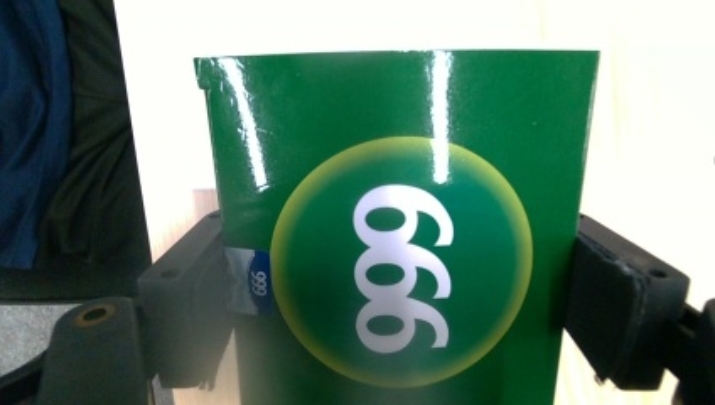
- How far from the surface at 75,113 is the surface at 31,86?
A. 36mm B. 17mm
- A
- Say the depth of the surface at 107,267.
A. 414mm B. 289mm
- A
- What depth does the camera see the surface at 651,107 at?
A. 209mm B. 312mm
- B
- Tell me how far into the scene the surface at 31,86 sits, measured from the camera.
A. 586mm B. 326mm
- B
- What is the distance between the camera and the surface at 75,113?
A. 350mm B. 183mm C. 96mm D. 50mm
- A
- What's the depth of the surface at 651,164 in this frame?
A. 315mm B. 175mm
- A
